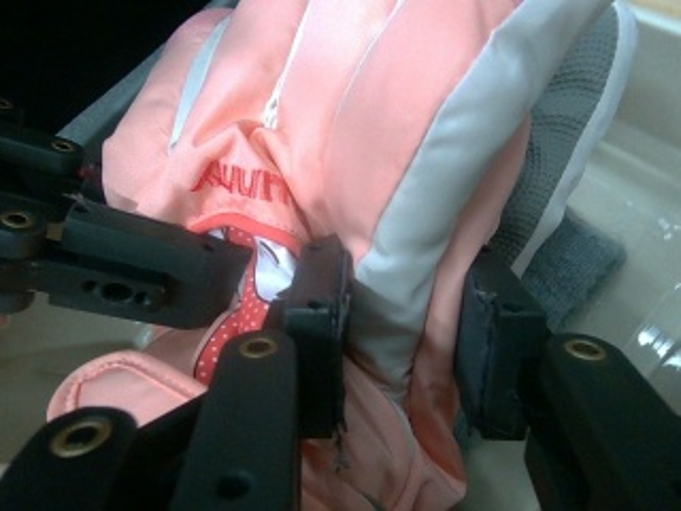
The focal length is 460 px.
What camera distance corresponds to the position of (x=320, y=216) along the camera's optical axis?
9.4cm

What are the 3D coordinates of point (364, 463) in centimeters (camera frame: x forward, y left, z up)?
(8.8, -0.5, -4.0)

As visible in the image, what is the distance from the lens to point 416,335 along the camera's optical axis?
8.8 centimetres

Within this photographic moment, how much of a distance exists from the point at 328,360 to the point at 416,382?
2.6 centimetres

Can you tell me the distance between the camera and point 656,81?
0.17 meters

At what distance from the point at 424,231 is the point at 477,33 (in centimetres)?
3.1

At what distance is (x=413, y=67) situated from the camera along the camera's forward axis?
7.1 cm

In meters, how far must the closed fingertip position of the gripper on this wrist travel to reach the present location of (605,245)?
0.11

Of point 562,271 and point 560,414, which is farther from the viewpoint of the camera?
point 562,271

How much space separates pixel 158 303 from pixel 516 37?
7.6 centimetres

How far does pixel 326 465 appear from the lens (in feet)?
0.28

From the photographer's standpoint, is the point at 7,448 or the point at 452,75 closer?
the point at 452,75

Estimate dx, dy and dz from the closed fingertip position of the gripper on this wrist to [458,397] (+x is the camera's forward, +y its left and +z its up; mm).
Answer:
(-20, -13, -22)

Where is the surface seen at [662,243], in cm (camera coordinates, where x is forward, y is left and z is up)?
(17.3, -12.3, 0.4)

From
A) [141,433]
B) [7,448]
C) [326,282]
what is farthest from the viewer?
[7,448]

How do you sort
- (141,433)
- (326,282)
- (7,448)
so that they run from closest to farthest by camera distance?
1. (141,433)
2. (326,282)
3. (7,448)

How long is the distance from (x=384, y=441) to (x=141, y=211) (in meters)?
0.07

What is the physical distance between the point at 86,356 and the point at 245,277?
0.499ft

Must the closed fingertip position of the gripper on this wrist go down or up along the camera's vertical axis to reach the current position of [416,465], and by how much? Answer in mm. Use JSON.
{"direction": "down", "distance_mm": 35}

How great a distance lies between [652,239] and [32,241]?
0.650 ft

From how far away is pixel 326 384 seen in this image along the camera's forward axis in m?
0.07

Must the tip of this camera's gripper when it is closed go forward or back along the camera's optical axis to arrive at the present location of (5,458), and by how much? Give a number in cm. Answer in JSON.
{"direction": "forward", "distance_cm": 4.7}

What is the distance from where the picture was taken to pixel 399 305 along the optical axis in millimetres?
85

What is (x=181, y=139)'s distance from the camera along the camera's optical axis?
94mm

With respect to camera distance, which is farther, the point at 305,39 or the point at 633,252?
the point at 633,252

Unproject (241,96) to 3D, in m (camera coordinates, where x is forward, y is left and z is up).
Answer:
(0.096, 0.020, 0.033)

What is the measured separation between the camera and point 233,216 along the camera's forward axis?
9.5 cm
